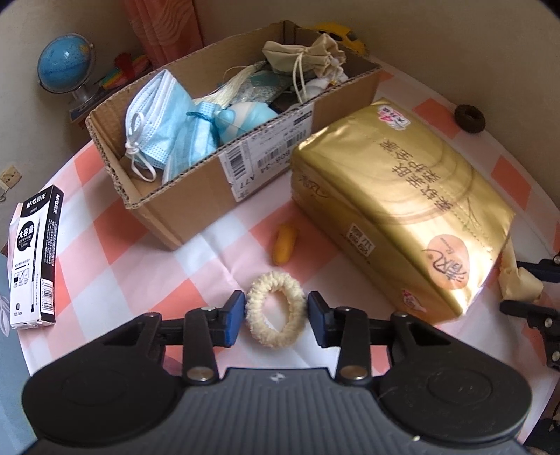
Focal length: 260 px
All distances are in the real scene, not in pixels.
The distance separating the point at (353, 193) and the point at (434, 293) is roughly 6.6 cm.
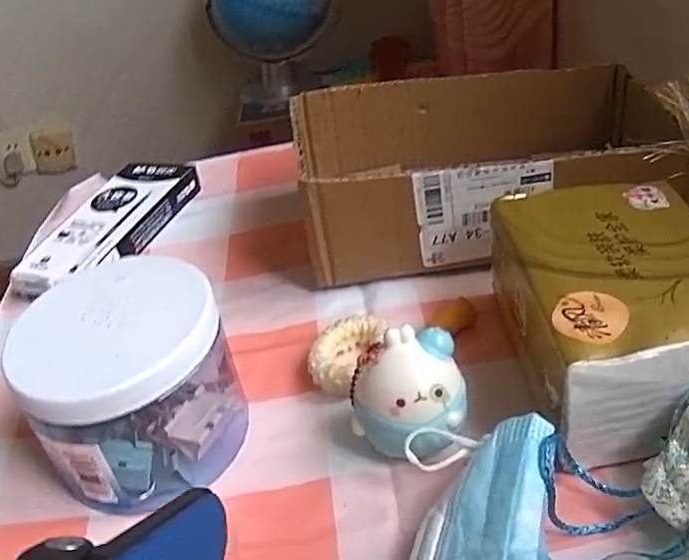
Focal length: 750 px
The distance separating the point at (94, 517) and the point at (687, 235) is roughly 29.5 cm.
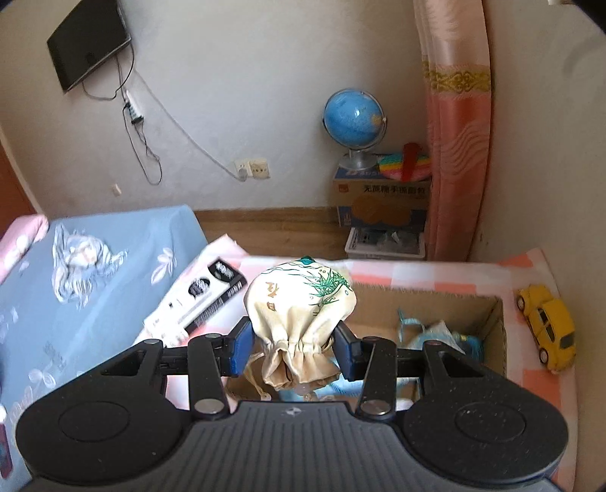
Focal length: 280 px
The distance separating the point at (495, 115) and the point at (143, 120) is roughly 150.9 cm.
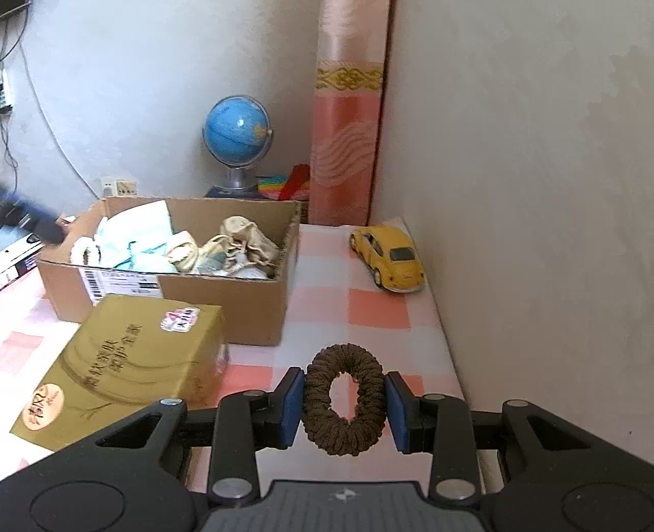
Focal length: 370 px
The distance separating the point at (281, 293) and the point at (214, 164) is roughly 111.3 cm.
